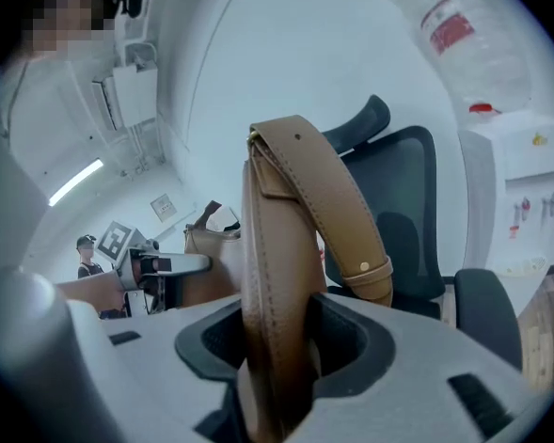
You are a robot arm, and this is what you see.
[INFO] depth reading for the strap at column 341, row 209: 9.9 centimetres
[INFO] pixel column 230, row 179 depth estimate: 143.4 centimetres
